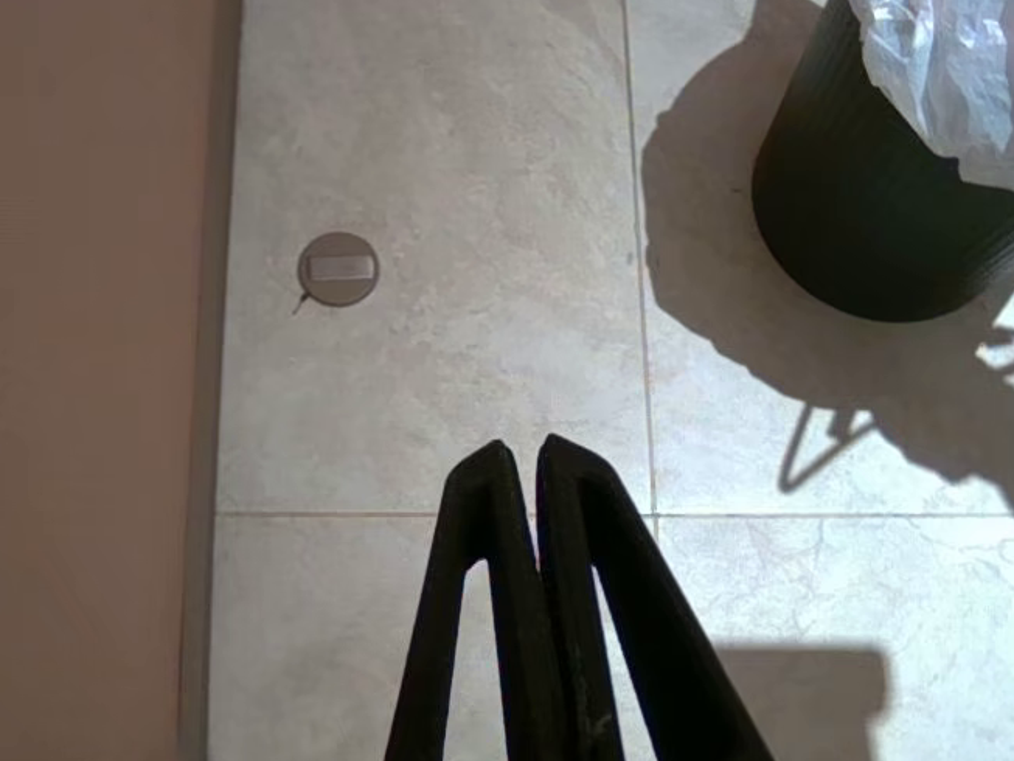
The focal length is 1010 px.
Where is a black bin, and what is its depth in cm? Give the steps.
Position in the image: (871, 211)
Edges: (779, 101), (989, 286)
Apparent span = sqrt((989 - 779)**2 + (286 - 101)**2) = 280 px
Physical span ~ 19.4 cm
Depth = focal length * physical span / apparent span = 1010 * 19.4 / 280 = 70.0 cm
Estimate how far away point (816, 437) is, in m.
0.736
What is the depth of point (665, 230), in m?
0.790
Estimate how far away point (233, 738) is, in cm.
65.7
